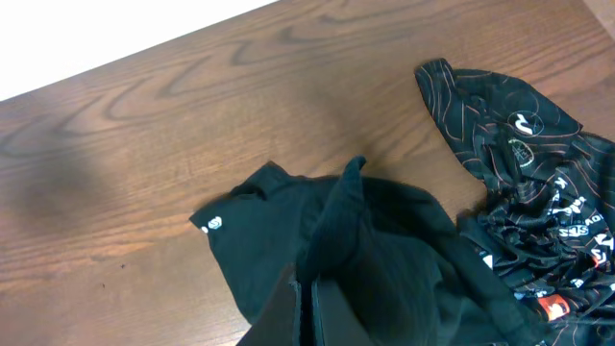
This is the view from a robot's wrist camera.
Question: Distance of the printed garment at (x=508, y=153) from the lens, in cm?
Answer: 41.2

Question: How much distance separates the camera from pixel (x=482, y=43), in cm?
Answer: 48.1

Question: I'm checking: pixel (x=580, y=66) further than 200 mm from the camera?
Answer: yes

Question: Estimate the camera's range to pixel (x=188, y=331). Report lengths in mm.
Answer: 425

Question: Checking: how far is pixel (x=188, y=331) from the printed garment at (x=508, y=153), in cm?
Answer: 49.5

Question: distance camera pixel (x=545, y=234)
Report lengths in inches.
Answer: 14.8

